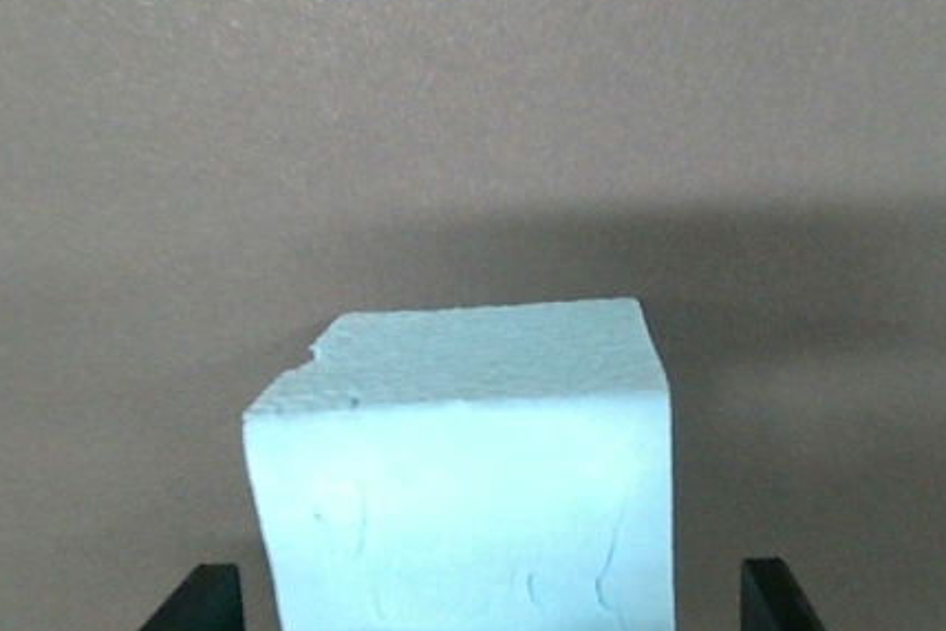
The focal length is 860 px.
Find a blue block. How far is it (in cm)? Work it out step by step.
Pixel: (461, 466)
Edges: (270, 561), (671, 543)
Size in the image = sqrt((671 - 270)**2 + (561 - 543)**2) = 401 px
Real size ~ 5.3 cm
Distance = focal length * real size / size in the image = 860 * 5.3 / 401 = 11.4 cm
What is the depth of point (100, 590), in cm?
17.7
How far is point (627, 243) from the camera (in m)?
0.160
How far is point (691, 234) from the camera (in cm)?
16.0
